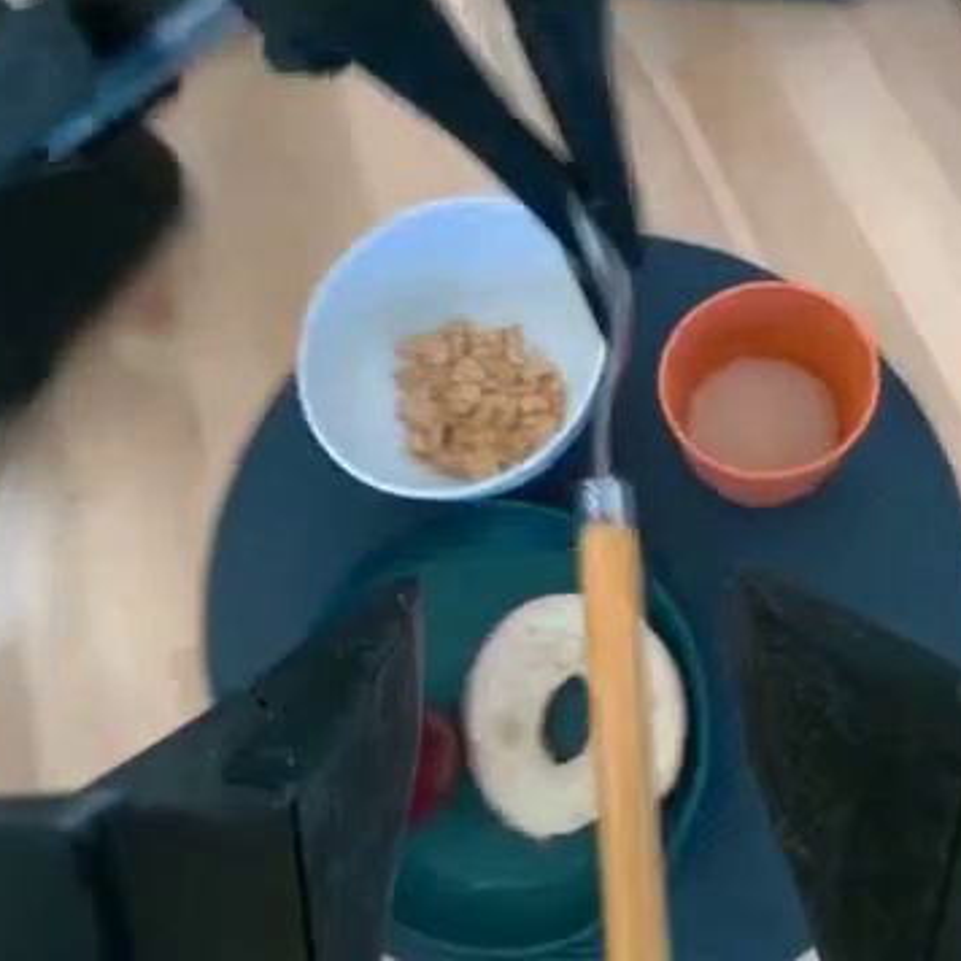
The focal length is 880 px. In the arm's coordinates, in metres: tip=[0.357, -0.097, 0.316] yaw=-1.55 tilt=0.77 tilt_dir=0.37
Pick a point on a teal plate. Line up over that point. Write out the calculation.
Teal plate: pixel (495, 889)
Going straight down, the gripper lands at: (620, 669)
Gap right in the image ≈ -0.107 m
Gap up in the image ≈ -0.059 m
Image right, in the arm's axes = (cos(yaw), sin(yaw)) = (cos(-1.55), sin(-1.55)) = (0.021, -1.000)
Image up, in the arm's axes = (-sin(yaw), cos(yaw)) = (1.000, 0.021)
Move = gap right × image right + gap up × image up = -0.107 × (0.021, -1.000) + (-0.059) × (1.000, 0.021) = (-0.061, 0.106) m
Goal = tip + move = (0.357, -0.097) + (-0.061, 0.106) = (0.296, 0.009) m
Distance to move = √((-0.061)² + 0.106²) = 0.122 m
Lined up before the move (within 0.02 m)? 0.122 ≥ 0.02, so no
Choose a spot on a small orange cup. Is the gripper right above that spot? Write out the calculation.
Small orange cup: pixel (778, 322)
Going straight down, the gripper lands at: (620, 669)
Gap right in the image ≈ 0.040 m
Gap up in the image ≈ 0.164 m
Image right, in the arm's axes = (cos(yaw), sin(yaw)) = (cos(-1.55), sin(-1.55)) = (0.021, -1.000)
Image up, in the arm's axes = (-sin(yaw), cos(yaw)) = (1.000, 0.021)
Move = gap right × image right + gap up × image up = 0.040 × (0.021, -1.000) + 0.164 × (1.000, 0.021) = (0.165, -0.037) m
Goal = tip + move = (0.357, -0.097) + (0.165, -0.037) = (0.522, -0.134) m
Distance to move = √(0.165² + (-0.037)²) = 0.169 m
Lined up (within 0.02 m)? 0.169 ≥ 0.02, so no
